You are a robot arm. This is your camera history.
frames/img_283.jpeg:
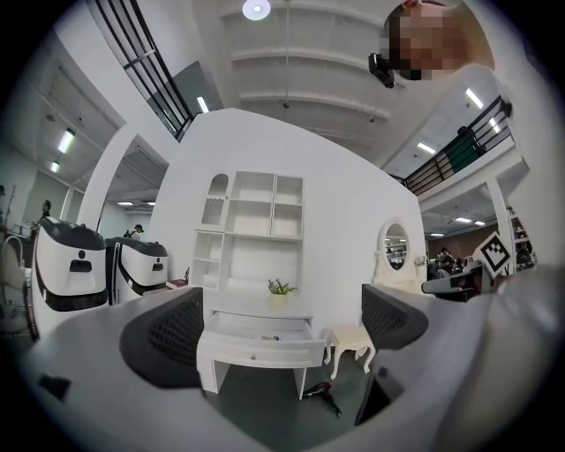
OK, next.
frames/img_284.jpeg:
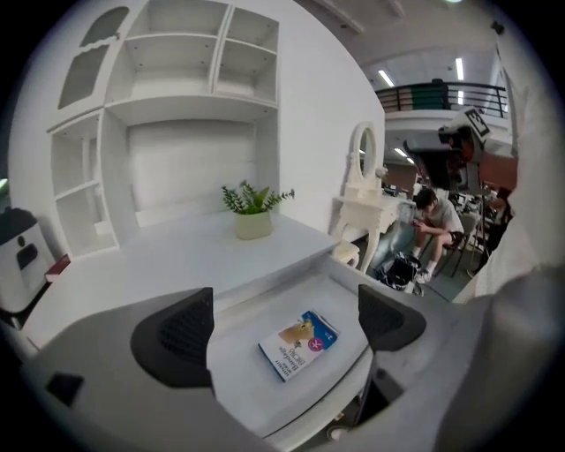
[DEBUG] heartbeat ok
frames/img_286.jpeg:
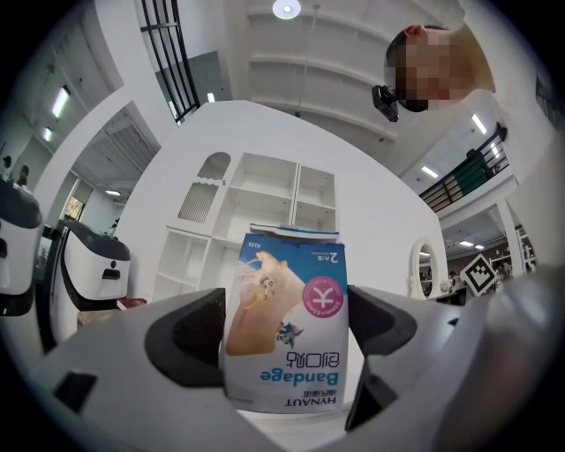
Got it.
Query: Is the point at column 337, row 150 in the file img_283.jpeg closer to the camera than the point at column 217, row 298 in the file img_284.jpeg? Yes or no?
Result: No
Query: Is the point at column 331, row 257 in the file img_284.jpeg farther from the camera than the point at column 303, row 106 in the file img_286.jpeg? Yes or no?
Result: No
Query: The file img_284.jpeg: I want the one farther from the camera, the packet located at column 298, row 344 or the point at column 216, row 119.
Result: point at column 216, row 119
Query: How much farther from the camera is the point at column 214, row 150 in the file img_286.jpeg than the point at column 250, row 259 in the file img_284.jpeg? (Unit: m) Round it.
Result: 0.5
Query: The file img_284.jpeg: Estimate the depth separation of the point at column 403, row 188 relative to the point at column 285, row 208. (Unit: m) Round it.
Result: 4.1
